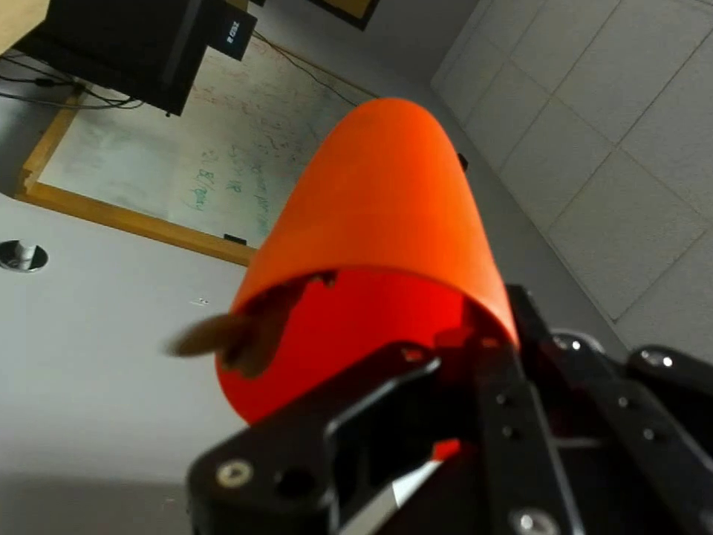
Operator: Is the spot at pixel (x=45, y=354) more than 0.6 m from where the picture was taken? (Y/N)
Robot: Y.
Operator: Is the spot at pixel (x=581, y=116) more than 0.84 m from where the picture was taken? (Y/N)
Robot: Y.
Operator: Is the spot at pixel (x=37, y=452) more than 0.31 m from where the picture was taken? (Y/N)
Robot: Y.
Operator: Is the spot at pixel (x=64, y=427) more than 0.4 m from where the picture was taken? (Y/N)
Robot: Y.
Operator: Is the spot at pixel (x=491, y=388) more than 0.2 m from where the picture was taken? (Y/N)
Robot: N.
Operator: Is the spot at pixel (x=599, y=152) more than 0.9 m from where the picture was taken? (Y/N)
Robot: Y.
